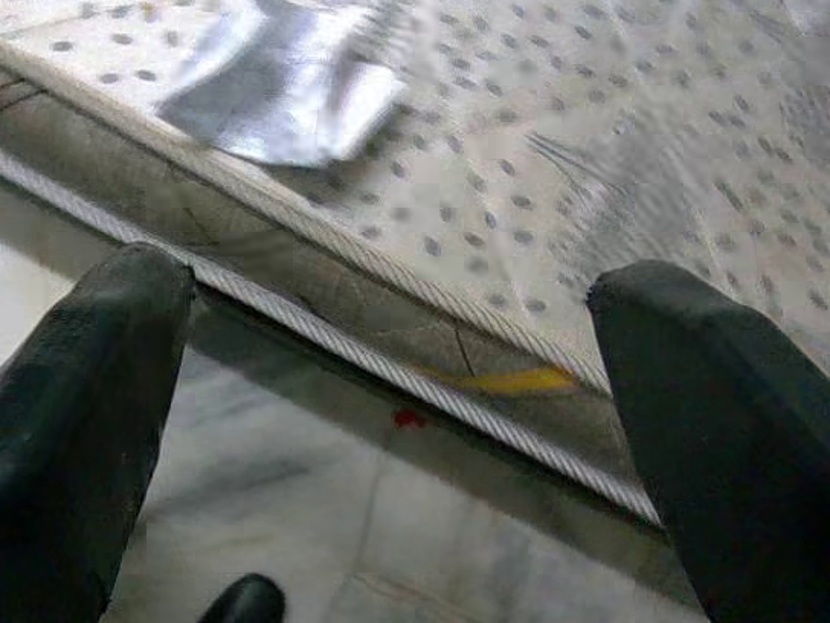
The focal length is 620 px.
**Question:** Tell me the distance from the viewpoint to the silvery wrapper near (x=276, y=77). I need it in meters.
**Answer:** 0.302 m

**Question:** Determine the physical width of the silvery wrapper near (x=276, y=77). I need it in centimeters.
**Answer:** 9.7 cm

